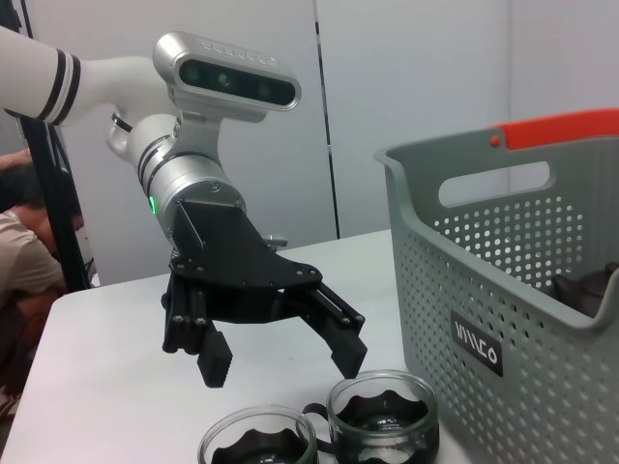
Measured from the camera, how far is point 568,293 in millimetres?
532

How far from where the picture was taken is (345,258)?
0.790 m

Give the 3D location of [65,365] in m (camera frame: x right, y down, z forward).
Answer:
(-0.255, 0.133, 0.603)

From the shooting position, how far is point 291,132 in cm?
89.6

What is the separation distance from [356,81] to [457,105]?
0.172 metres

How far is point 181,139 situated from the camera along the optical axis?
0.439m

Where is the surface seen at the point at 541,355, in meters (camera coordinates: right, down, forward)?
(0.112, 0.059, 0.292)

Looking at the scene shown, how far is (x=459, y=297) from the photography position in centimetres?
36.5

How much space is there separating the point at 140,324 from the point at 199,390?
0.177m

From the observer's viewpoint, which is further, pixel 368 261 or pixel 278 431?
pixel 368 261

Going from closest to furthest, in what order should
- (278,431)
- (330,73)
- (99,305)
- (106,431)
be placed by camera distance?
(278,431) < (106,431) < (99,305) < (330,73)

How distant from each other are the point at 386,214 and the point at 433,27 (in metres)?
0.296

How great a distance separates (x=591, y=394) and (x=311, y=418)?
23.6 cm

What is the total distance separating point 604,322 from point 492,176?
752 millimetres

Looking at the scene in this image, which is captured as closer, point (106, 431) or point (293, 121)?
point (106, 431)

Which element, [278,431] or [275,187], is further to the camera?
[275,187]

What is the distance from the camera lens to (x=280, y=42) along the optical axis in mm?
853

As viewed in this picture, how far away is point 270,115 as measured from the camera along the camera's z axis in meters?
0.879

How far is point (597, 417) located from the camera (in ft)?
0.880

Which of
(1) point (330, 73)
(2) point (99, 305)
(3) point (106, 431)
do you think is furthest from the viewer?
(1) point (330, 73)

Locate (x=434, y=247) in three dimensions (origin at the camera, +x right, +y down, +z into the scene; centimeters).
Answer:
(7.6, 0.8, 37.4)

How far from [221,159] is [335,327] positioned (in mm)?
573

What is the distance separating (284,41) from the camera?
0.854 m
